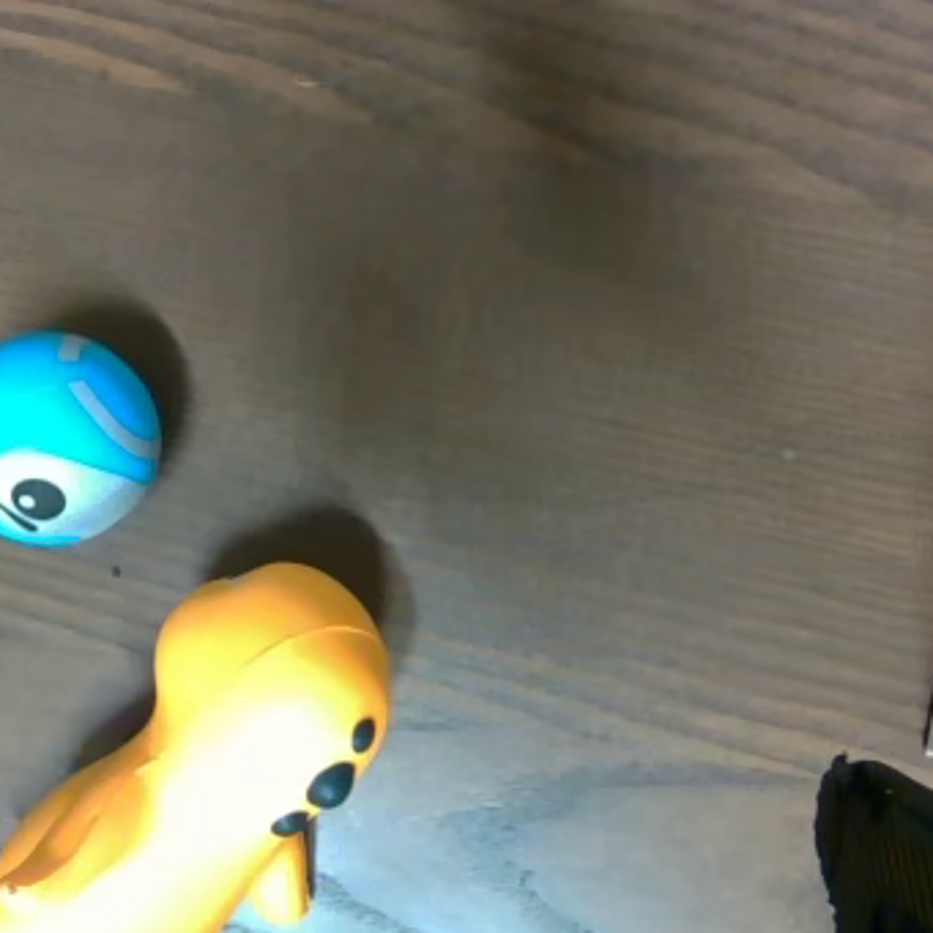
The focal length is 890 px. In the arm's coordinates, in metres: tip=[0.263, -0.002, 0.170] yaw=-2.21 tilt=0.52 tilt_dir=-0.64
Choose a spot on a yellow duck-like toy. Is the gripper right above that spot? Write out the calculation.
Yellow duck-like toy: pixel (162, 838)
Spot straight below the gripper: (388, 659)
Error right in the picture ≈ -0.053 m
Error up in the picture ≈ -0.041 m
Picture right, in the arm's axes = (cos(yaw), sin(yaw)) = (cos(-2.21), sin(-2.21)) = (-0.597, -0.803)
Picture up, in the arm's axes = (-sin(yaw), cos(yaw)) = (0.803, -0.597)
Move = error right × picture right + error up × picture up = -0.053 × (-0.597, -0.803) + (-0.041) × (0.803, -0.597) = (-0.001, 0.067) m
Target = tip + move = (0.263, -0.002) + (-0.001, 0.067) = (0.262, 0.065) m
Length of the move = √((-0.001)² + 0.067²) = 0.067 m
Lined up (within 0.02 m)? 0.067 ≥ 0.02, so no
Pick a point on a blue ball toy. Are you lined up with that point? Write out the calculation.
Blue ball toy: pixel (47, 422)
Spot straight below the gripper: (388, 659)
Error right in the picture ≈ -0.086 m
Error up in the picture ≈ 0.059 m
Picture right, in the arm's axes = (cos(yaw), sin(yaw)) = (cos(-2.21), sin(-2.21)) = (-0.597, -0.803)
Picture up, in the arm's axes = (-sin(yaw), cos(yaw)) = (0.803, -0.597)
Move = error right × picture right + error up × picture up = -0.086 × (-0.597, -0.803) + 0.059 × (0.803, -0.597) = (0.099, 0.034) m
Target = tip + move = (0.263, -0.002) + (0.099, 0.034) = (0.362, 0.032) m
Length of the move = √(0.099² + 0.034²) = 0.105 m
Lined up (within 0.02 m)? 0.105 ≥ 0.02, so no
